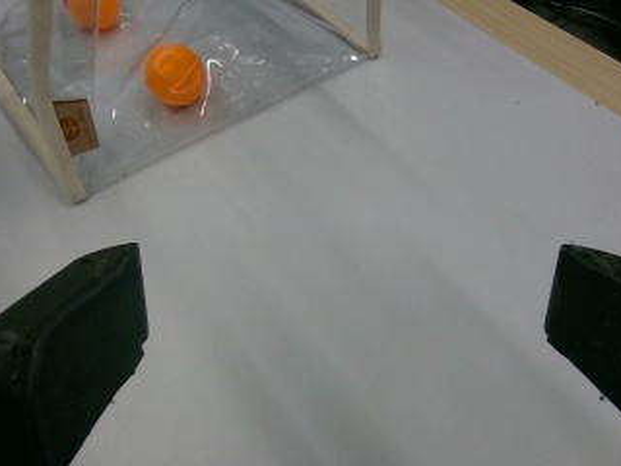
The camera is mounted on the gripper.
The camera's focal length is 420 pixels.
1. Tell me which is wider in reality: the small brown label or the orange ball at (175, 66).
orange ball
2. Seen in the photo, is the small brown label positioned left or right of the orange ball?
left
